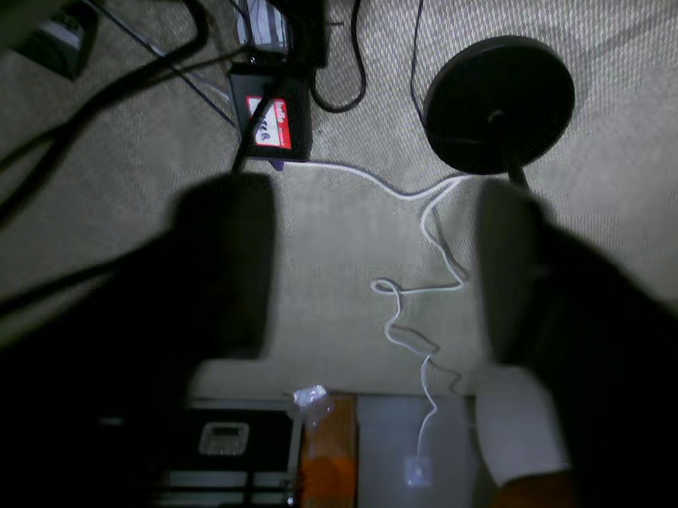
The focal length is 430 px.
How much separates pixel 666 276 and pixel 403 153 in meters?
0.65

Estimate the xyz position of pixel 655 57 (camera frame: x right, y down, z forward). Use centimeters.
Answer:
(41.7, -25.9, 52.3)

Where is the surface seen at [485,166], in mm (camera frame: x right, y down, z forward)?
(235, -139, 662)

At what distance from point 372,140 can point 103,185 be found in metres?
0.47

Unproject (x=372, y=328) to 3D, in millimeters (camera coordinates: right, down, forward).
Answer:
(89, 188, 1082)

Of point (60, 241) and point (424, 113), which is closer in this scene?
point (424, 113)

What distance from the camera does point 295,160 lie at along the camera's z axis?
0.63 meters

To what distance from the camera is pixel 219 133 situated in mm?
672

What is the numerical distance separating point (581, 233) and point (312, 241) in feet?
1.70

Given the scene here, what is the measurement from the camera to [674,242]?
0.77m

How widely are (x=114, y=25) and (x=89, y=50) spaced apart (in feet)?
0.19

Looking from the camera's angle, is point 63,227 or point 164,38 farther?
point 63,227

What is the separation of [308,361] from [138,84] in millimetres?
850

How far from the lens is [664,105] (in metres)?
0.57

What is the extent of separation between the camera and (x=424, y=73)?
1.879 feet

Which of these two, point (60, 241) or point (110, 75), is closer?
point (110, 75)

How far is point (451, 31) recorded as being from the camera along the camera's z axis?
1.730ft

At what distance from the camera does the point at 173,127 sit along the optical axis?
0.67 meters

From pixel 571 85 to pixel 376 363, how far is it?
886 millimetres

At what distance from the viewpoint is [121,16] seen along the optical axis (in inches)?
21.55

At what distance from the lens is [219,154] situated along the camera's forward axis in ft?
2.31
